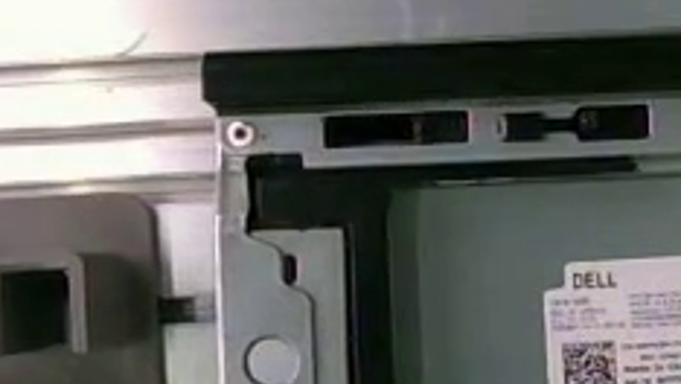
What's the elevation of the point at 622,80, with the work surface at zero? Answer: 16.7 centimetres
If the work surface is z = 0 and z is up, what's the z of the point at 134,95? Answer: 0.0 centimetres
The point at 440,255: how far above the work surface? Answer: 15.7 centimetres
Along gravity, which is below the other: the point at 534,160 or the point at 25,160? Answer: the point at 25,160
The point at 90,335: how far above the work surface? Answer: 3.9 centimetres
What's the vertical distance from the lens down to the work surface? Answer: 37.8 centimetres
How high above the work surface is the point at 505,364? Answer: 15.6 centimetres
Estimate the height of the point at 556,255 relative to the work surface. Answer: 15.6 centimetres
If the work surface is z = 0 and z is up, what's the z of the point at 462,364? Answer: 15.6 centimetres
